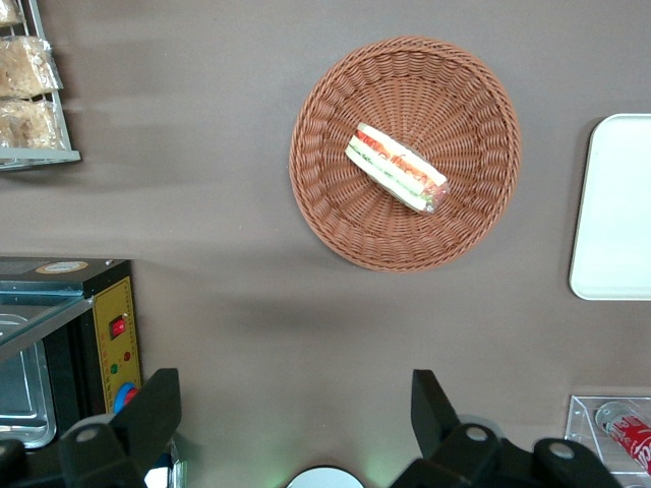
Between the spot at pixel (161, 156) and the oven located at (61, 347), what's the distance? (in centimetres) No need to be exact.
I get 28 centimetres.
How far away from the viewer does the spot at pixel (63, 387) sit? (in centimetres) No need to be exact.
Looks like 50 centimetres.
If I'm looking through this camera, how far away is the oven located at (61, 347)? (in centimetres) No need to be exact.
It's roughly 49 centimetres from the lens.
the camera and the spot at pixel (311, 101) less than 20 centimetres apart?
No.
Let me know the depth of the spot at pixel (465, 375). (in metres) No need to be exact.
0.63 metres or so.
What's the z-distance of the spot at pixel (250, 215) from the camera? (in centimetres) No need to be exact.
Depth: 58 centimetres.
